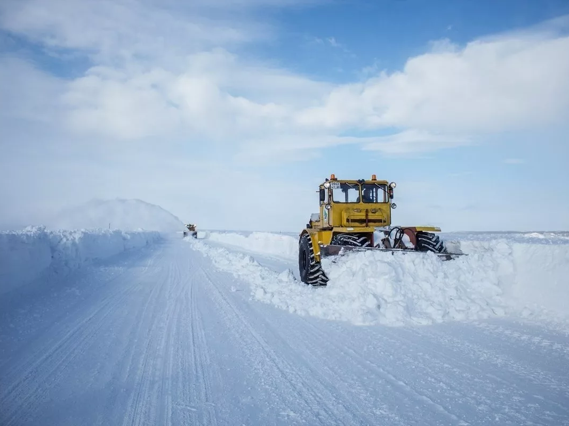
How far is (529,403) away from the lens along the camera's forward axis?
3295 mm

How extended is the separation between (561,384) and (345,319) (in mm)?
3273

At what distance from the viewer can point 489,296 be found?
6.78 metres

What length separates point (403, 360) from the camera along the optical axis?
442 centimetres

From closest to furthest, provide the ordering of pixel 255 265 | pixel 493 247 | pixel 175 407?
pixel 175 407 < pixel 493 247 < pixel 255 265

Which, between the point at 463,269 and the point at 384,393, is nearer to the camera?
the point at 384,393

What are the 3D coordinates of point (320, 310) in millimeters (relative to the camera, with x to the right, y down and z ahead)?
(659, 1767, 6813)

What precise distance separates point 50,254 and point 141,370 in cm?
856

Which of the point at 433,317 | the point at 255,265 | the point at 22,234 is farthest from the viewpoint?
the point at 255,265

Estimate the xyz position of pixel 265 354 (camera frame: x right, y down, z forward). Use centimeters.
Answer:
(-23, 177, 474)

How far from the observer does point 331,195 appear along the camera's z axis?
1018cm

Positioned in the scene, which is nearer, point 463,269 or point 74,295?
point 463,269

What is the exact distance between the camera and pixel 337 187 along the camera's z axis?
10223 mm

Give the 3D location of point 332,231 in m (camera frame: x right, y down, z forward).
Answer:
(1.16, 0.45, 9.09)

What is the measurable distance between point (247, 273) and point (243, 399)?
8.60 m

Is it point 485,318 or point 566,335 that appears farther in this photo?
point 485,318

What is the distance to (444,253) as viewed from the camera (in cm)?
771

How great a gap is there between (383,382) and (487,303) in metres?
3.78

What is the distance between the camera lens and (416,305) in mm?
6542

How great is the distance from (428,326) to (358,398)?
292cm

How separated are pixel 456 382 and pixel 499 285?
3.86m

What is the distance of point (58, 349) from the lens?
5051 millimetres

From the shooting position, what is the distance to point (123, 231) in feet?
99.5
